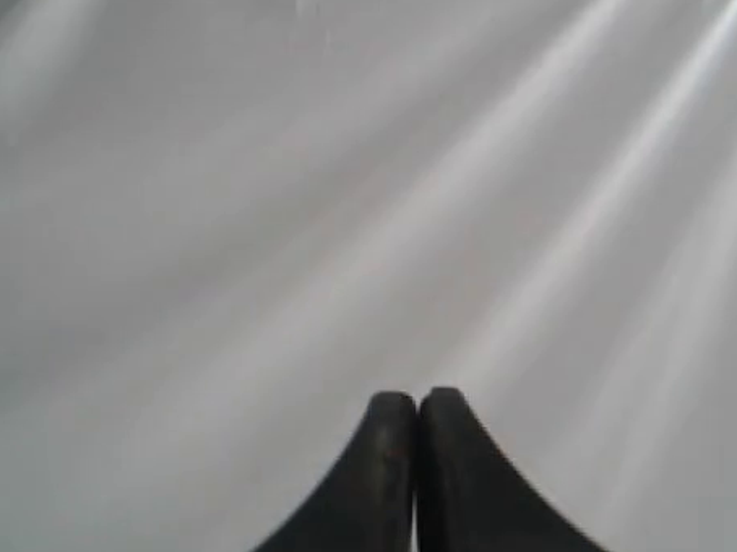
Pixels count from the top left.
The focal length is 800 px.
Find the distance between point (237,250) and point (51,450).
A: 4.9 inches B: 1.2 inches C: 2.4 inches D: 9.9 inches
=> D
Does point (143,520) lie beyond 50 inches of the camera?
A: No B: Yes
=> A
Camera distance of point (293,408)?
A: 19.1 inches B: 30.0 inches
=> B
